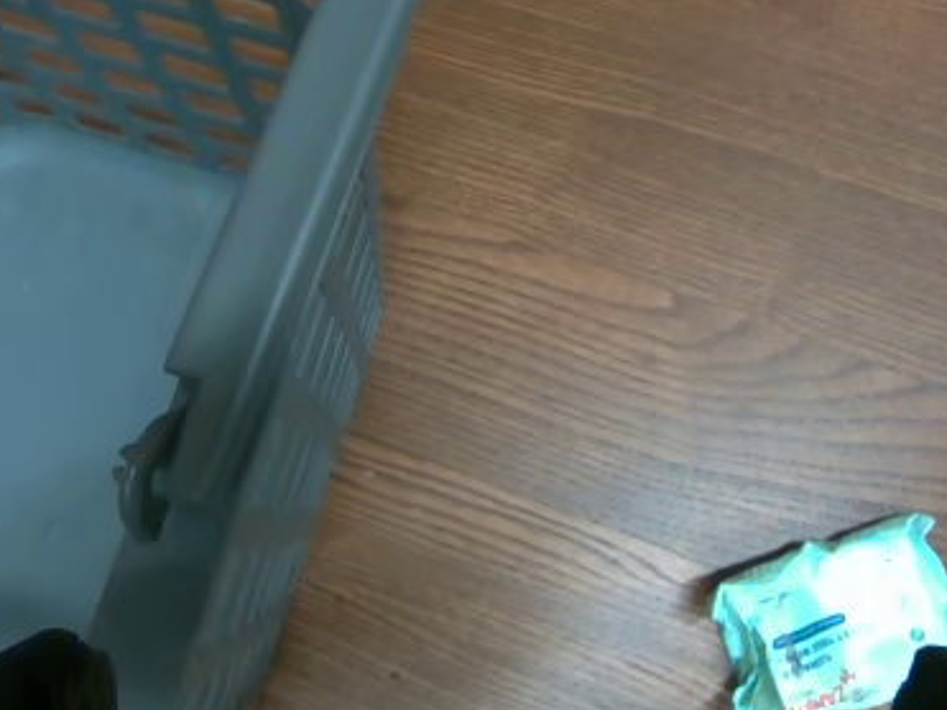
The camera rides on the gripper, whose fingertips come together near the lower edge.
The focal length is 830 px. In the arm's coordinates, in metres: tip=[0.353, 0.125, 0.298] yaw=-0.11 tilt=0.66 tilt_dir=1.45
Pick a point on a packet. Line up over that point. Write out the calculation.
Packet: pixel (830, 614)
Where the gripper would land: (485, 590)
Error right in the picture ~ 0.153 m
Error up in the picture ~ -0.008 m
Picture right, in the arm's axes = (cos(yaw), sin(yaw)) = (cos(-0.11), sin(-0.11)) = (0.994, -0.110)
Picture up, in the arm's axes = (-sin(yaw), cos(yaw)) = (0.110, 0.994)
Move = error right * picture right + error up * picture up = 0.153 * (0.994, -0.110) + (-0.008) * (0.110, 0.994) = (0.151, -0.025) m
Target = tip + move = (0.353, 0.125) + (0.151, -0.025) = (0.504, 0.100) m
Distance to move = sqrt(0.151**2 + (-0.025)**2) = 0.153 m
Lined up before the move (within 0.02 m)? 0.153 >= 0.02, so no
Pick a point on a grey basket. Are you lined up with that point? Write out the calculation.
Grey basket: pixel (24, 259)
Where the gripper would land: (485, 590)
Error right in the picture ~ -0.223 m
Error up in the picture ~ 0.154 m
Picture right, in the arm's axes = (cos(yaw), sin(yaw)) = (cos(-0.11), sin(-0.11)) = (0.994, -0.110)
Picture up, in the arm's axes = (-sin(yaw), cos(yaw)) = (0.110, 0.994)
Move = error right * picture right + error up * picture up = -0.223 * (0.994, -0.110) + 0.154 * (0.110, 0.994) = (-0.205, 0.178) m
Target = tip + move = (0.353, 0.125) + (-0.205, 0.178) = (0.148, 0.303) m
Distance to move = sqrt((-0.205)**2 + 0.178**2) = 0.271 m
Lined up (within 0.02 m)? 0.271 >= 0.02, so no
